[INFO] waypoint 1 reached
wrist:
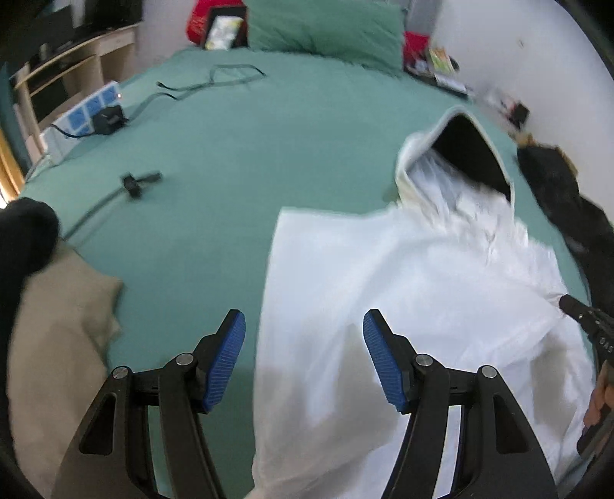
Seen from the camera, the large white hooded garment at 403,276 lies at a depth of 17.3 cm.
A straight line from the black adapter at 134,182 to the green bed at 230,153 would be 11.4 cm long.
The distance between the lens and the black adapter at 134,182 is 18.3 cm.
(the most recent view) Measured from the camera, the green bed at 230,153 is 24.8 cm away.
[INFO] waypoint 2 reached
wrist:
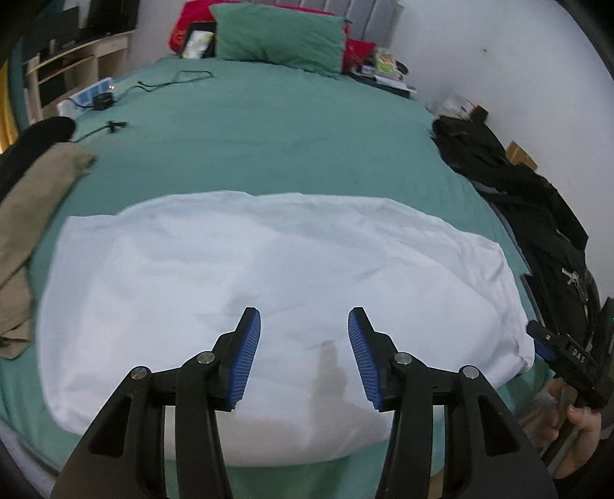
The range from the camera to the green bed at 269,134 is 36.9 cm.
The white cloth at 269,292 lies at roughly 18.6 cm from the camera.
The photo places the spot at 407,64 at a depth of 138.0 cm.
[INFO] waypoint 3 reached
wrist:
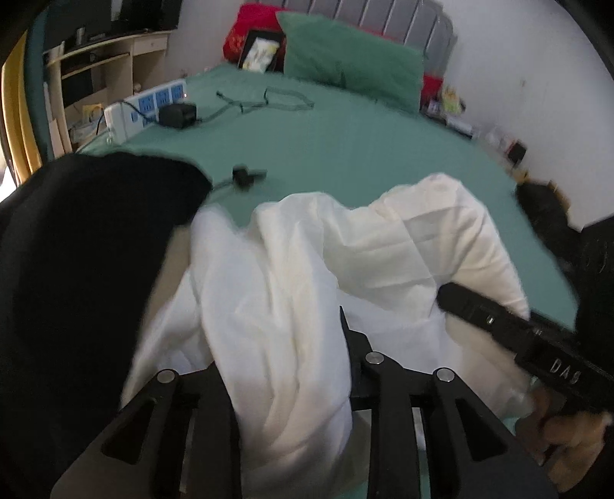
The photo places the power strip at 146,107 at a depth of 28.1 cm.
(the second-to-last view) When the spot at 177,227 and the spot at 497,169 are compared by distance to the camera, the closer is the spot at 177,227.
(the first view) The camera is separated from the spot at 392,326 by 15.0 cm.
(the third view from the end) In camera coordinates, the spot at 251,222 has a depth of 19.6 cm.
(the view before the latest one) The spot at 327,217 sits 26.2 cm from the camera.
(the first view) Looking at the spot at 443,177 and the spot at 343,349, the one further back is the spot at 443,177.
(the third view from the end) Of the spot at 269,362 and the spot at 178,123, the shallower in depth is the spot at 269,362.
